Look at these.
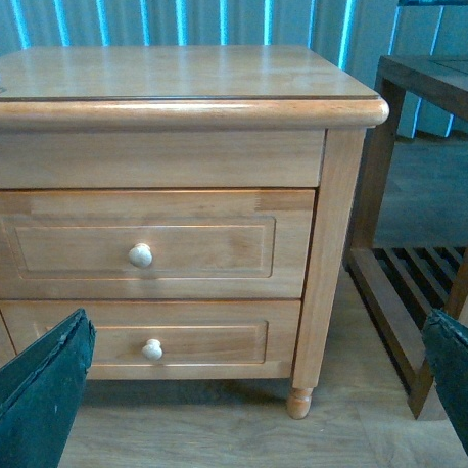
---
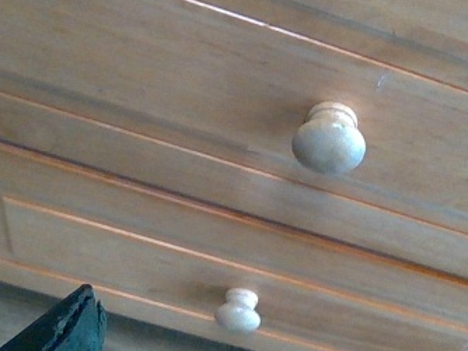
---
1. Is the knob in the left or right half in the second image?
right
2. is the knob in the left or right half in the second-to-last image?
left
